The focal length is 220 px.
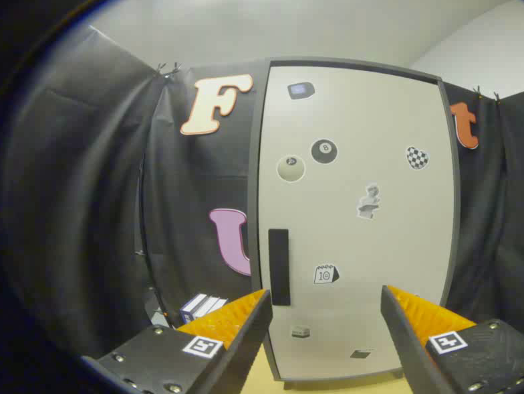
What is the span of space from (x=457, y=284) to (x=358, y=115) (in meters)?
1.033

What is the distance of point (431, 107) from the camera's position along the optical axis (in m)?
0.294

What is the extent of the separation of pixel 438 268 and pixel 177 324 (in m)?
1.029

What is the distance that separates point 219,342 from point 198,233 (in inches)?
30.47

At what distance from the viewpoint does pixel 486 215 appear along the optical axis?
0.601 metres

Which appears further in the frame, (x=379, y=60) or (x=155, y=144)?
(x=379, y=60)

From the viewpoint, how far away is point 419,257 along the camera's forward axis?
0.940ft

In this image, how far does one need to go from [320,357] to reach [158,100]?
120.8 centimetres

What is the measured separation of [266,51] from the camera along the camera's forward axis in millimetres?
1653

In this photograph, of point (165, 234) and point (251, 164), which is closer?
point (251, 164)

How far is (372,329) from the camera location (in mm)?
303

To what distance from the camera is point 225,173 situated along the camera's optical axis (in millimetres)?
805

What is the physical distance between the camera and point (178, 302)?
0.795 metres

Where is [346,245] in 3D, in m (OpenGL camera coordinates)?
(0.130, -0.088, -0.315)

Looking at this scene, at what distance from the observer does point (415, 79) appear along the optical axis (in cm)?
30.3

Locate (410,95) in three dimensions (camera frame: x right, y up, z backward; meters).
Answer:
(0.261, 0.231, -0.303)

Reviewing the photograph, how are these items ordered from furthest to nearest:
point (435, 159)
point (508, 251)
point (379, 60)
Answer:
point (379, 60), point (508, 251), point (435, 159)

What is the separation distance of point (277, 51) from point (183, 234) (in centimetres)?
197.0

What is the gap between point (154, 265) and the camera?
0.801 meters

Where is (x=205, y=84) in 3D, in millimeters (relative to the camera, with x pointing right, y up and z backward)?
(-303, 572, -864)

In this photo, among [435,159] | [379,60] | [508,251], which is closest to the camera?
[435,159]

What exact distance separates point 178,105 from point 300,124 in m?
0.785
